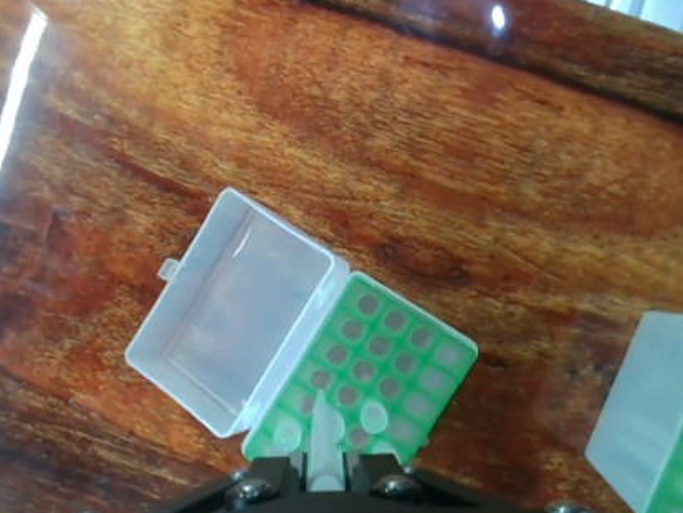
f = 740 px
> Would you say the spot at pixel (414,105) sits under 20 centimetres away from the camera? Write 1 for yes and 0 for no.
0
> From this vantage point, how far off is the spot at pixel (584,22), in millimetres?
546 millimetres.
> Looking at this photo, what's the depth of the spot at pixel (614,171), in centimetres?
54.9 centimetres.
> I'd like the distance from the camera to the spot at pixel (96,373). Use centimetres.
55.6 centimetres.
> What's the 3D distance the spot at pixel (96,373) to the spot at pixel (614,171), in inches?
16.1 inches.
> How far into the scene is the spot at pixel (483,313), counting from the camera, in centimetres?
55.3 centimetres.
